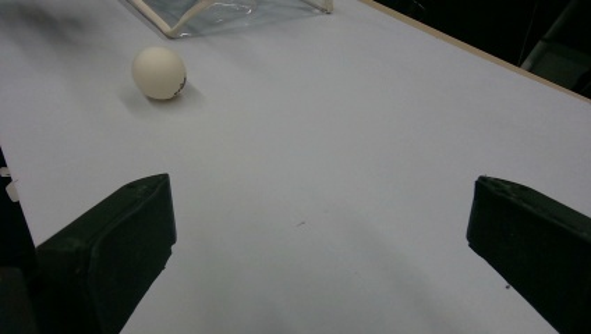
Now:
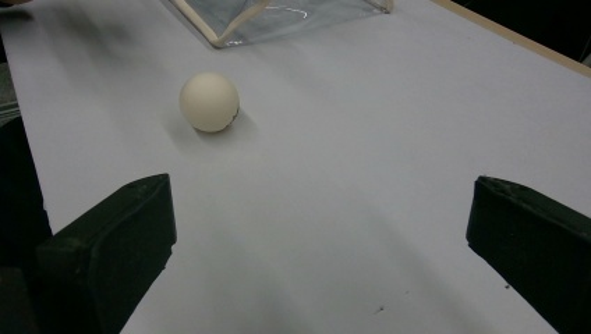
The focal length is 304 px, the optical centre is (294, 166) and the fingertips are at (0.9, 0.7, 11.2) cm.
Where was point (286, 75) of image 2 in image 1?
[233, 59]
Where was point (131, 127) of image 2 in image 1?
[88, 98]
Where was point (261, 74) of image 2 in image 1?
[210, 58]
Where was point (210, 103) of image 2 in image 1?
[158, 72]
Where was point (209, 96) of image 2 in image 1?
[158, 66]
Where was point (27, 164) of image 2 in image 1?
out of view
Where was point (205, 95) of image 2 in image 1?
[154, 65]
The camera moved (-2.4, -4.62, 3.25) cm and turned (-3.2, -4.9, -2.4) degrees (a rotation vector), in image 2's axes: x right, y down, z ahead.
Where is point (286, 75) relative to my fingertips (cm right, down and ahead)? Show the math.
In image 1: (233, 59)
Lens distortion: small
Corrected for the turn = (233, 59) rotated by (3.2, 4.9, 2.4) degrees = (264, 39)
Parallax in y = 39 − 75 = -36 px
Pixels from centre = 39 − 166 = -127 px
Depth = (focal length × move down − pixels from centre × move ahead) ÷ parallax = (304 × (-4.62) − (-127) × 3.25) ÷ (-36) = (-1404.48 − (-412.75)) ÷ (-36) = -991.73 ÷ (-36) = 27.5 cm
Right of the camera = (x − centre x) × depth ÷ focal length = (286 − 294) × 27.5 ÷ 304 = -0.7 cm
Down from the camera = (y − centre y) × depth ÷ focal length = (75 − 166) × 27.5 ÷ 304 = -8.2 cm
From the fingertips = (right, down, depth) − fingertips = (-0.7, -8.2, 27.5) − (0.9, 0.7, 11.2) = (-1.6, -8.9, 16.3) cm
Would the fingertips close on that exact spot? no
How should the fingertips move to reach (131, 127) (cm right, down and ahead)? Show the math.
In image 1: (88, 98)
Lens distortion: small
Corrected for the turn = (88, 98) rotated by (3.2, 4.9, 2.4) degrees = (125, 76)
Parallax in y = 76 − 127 = -51 px
Pixels from centre = 76 − 166 = -90 px
Depth = (focal length × move down − pixels from centre × move ahead) ÷ parallax = (304 × (-4.62) − (-90) × 3.25) ÷ (-51) = (-1404.48 − (-292.5)) ÷ (-51) = -1111.98 ÷ (-51) = 21.8 cm
Right of the camera = (x − centre x) × depth ÷ focal length = (131 − 294) × 21.8 ÷ 304 = -11.7 cm
Down from the camera = (y − centre y) × depth ÷ focal length = (127 − 166) × 21.8 ÷ 304 = -2.8 cm
From the fingertips = (right, down, depth) − fingertips = (-11.7, -2.8, 21.8) − (0.9, 0.7, 11.2) = (-12.6, -3.5, 10.6) cm
Would the fingertips close on that exact spot? no
